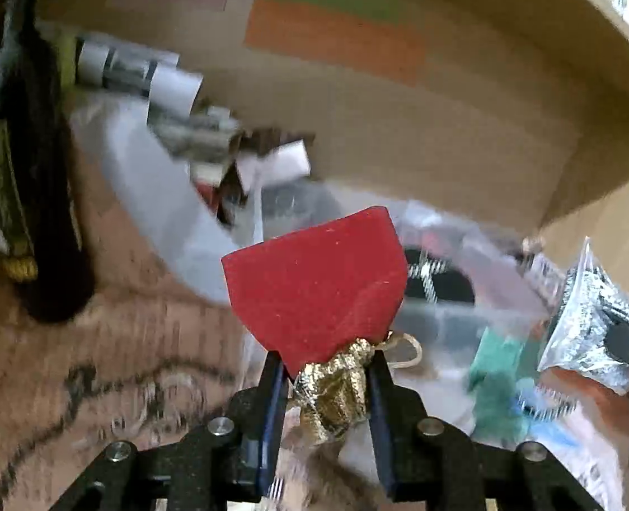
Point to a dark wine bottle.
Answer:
[22, 165]

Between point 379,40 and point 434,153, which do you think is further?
point 434,153

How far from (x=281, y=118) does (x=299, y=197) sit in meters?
0.12

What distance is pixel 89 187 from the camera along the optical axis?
0.684ft

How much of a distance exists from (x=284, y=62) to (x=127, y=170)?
0.22 meters

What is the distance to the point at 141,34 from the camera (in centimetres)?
29.4

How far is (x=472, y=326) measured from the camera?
0.24m

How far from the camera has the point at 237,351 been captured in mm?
237

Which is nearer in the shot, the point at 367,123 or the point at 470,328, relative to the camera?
the point at 470,328

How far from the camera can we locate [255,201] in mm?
256

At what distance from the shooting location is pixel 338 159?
0.42 m

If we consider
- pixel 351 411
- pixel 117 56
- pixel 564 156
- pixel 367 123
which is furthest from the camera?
pixel 564 156

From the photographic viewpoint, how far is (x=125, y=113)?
226 millimetres

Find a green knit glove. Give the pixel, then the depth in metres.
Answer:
(498, 370), 0.233 metres

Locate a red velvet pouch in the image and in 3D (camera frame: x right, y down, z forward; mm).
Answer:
(319, 286), at (2, 11, 126)

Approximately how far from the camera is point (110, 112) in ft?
0.71

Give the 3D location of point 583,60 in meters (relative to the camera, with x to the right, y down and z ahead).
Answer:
(0.326, -0.249, 0.272)

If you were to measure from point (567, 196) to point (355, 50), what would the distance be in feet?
1.33

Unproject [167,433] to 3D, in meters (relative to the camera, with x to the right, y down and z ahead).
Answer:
(-0.087, 0.102, 0.167)
